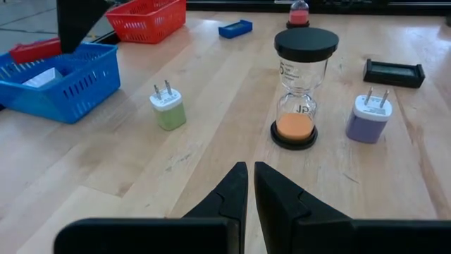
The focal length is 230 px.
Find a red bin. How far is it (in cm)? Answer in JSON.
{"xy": [148, 17], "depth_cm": 41.3}
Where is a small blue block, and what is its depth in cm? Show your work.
Position in the image: (235, 28)
Opposite edges: (219, 34), (252, 24)
Apparent size = sqrt((252 - 219)**2 + (34 - 24)**2) = 34 px
Physical size ~ 6.9 cm
Distance = focal length * physical size / apparent size = 230 * 6.9 / 34 = 46.7 cm
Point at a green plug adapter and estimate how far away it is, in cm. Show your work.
Position in the image: (169, 107)
Opposite edges: (162, 89), (175, 127)
Apparent size = sqrt((175 - 162)**2 + (127 - 89)**2) = 40 px
Physical size ~ 4.4 cm
Distance = focal length * physical size / apparent size = 230 * 4.4 / 40 = 25.3 cm
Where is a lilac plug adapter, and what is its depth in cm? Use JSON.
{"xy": [368, 116], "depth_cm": 20.0}
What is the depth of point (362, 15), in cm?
48.7
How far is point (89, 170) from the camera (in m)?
0.216
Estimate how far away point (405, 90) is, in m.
0.276
